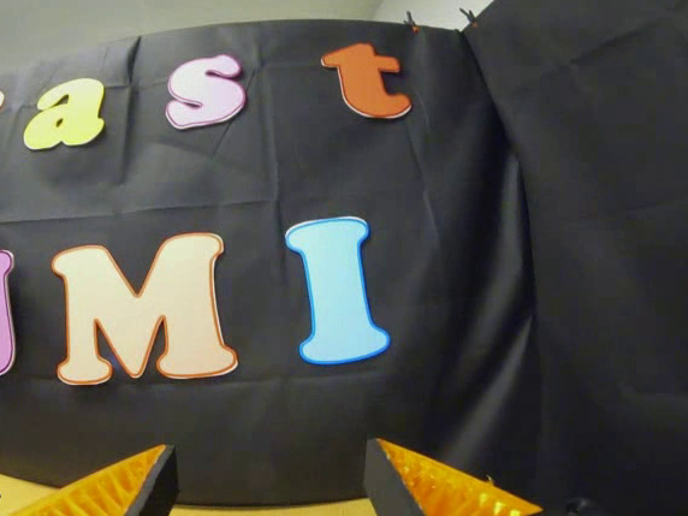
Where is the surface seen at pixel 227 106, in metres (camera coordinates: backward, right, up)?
(-0.836, -0.262, 0.419)

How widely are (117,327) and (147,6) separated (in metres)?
2.34

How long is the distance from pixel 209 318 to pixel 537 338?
28.49 inches

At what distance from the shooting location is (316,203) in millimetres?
810

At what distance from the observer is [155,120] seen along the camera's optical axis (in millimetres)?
799

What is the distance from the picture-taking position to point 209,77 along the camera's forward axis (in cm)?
84.8

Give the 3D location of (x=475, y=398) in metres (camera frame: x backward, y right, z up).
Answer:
(-0.775, 0.305, -0.342)

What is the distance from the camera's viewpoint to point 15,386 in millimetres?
568

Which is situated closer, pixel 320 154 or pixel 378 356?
pixel 378 356

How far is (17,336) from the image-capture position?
0.59 m

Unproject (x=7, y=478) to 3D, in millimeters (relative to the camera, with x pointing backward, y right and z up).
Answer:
(-524, -799, -624)

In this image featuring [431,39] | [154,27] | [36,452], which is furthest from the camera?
[154,27]

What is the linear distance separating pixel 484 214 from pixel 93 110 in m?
1.00

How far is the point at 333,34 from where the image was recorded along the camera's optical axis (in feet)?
3.08

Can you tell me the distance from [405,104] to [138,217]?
0.70m

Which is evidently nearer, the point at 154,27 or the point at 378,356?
the point at 378,356

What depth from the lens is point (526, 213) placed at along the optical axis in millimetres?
842

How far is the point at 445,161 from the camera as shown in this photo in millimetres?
854

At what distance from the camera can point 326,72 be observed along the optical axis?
899mm

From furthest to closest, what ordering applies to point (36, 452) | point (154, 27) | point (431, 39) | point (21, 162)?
point (154, 27)
point (431, 39)
point (21, 162)
point (36, 452)

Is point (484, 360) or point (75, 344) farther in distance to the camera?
point (484, 360)

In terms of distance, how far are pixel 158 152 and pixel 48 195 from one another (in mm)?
289

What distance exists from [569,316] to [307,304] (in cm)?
55.9
